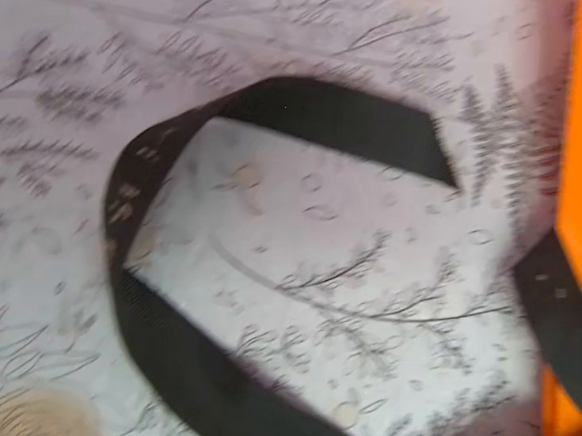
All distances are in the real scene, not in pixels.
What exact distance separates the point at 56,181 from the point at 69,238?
1.8cm

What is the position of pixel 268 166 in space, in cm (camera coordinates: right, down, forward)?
(-0.6, -1.8, 21.0)

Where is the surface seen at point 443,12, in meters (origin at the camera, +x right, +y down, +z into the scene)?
(0.065, -0.084, 0.218)

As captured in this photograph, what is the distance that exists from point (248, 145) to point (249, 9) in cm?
5.0

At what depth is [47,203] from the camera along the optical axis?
0.206 metres

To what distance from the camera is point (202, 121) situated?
20.5cm

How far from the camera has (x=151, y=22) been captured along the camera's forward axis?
0.211 metres

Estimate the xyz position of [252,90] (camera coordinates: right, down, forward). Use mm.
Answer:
(-12, -44, 207)

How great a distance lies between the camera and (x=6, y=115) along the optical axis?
0.678 ft

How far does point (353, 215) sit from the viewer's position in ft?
0.691

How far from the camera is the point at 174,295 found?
20.6 centimetres

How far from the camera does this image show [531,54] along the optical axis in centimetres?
22.0

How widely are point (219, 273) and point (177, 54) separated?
0.075m

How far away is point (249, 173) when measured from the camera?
0.687ft

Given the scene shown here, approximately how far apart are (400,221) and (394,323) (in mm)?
37

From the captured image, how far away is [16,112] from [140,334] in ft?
0.259

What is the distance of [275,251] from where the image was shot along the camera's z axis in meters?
0.208

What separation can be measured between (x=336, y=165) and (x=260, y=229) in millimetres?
35
